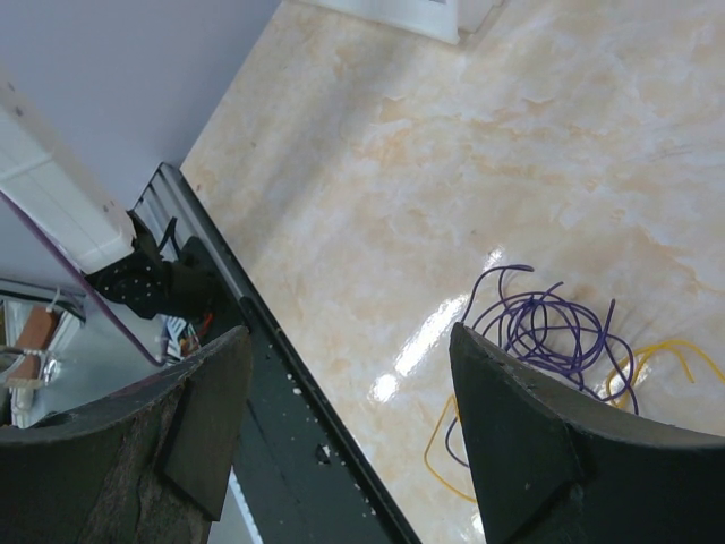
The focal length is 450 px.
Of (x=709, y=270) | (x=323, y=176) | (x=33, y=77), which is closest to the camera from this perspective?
(x=709, y=270)

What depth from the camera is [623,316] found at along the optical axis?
27.8 centimetres

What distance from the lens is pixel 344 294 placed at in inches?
16.70

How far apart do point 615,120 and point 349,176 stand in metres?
0.243

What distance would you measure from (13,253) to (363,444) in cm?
65.7

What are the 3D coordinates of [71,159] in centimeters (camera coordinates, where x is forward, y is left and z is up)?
(36.6, 24.2, 9.7)

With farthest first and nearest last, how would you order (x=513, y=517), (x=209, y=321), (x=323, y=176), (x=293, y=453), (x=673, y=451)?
(x=209, y=321) → (x=323, y=176) → (x=293, y=453) → (x=513, y=517) → (x=673, y=451)

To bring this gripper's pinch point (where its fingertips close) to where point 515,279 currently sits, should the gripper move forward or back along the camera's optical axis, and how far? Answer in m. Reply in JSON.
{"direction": "forward", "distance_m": 0.177}

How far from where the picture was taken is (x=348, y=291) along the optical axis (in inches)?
16.60

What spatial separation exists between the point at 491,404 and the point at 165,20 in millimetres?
708

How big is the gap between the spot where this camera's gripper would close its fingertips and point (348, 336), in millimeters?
262

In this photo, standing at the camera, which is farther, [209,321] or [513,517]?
[209,321]

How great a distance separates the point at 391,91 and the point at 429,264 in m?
0.197

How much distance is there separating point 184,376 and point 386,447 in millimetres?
291

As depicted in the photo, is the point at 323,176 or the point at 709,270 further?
the point at 323,176

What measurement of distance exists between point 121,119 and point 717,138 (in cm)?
71.6

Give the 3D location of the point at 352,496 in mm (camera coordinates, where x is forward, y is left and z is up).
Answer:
(361, 8, -181)

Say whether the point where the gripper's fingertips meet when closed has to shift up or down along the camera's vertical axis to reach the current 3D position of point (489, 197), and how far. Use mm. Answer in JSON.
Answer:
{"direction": "up", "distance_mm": 83}

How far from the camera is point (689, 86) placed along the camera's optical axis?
28.7 centimetres

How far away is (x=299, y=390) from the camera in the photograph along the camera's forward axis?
1.401 ft

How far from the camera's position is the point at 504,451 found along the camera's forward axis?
0.095m

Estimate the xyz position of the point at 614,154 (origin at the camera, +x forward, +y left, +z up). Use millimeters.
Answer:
(305, -175, 84)

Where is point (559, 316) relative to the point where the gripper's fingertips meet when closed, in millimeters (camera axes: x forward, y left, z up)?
(153, -138, -8)

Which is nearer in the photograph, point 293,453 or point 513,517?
point 513,517

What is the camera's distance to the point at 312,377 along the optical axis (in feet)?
1.413

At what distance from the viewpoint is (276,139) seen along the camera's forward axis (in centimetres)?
55.4

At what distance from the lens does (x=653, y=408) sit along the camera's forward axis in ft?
0.844
